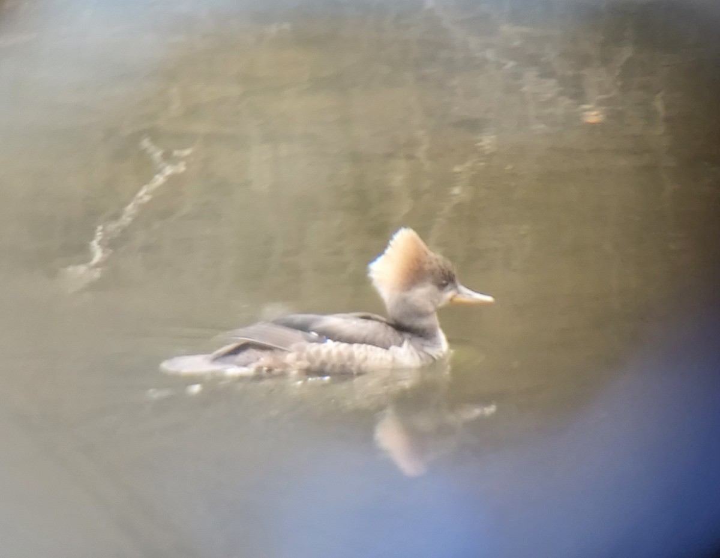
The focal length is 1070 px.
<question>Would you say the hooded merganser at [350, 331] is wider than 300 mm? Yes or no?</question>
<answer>No.</answer>
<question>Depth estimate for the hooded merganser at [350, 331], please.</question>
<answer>The camera is 123.4 cm from the hooded merganser at [350, 331].</answer>
